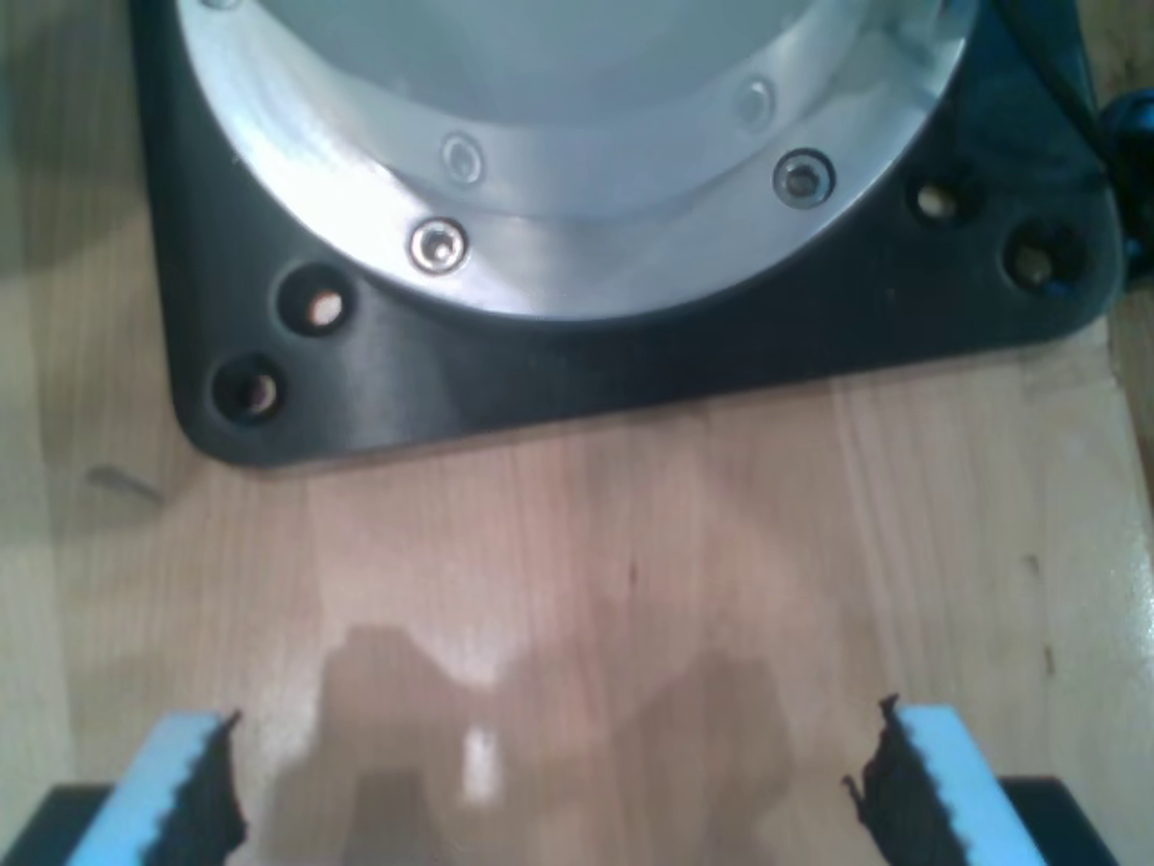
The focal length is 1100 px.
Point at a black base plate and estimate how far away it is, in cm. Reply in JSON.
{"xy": [895, 289], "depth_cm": 16.4}
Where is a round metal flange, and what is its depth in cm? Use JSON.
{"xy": [610, 184], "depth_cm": 12.2}
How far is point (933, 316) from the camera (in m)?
0.165
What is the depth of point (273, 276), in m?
0.174
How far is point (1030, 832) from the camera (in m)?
0.107
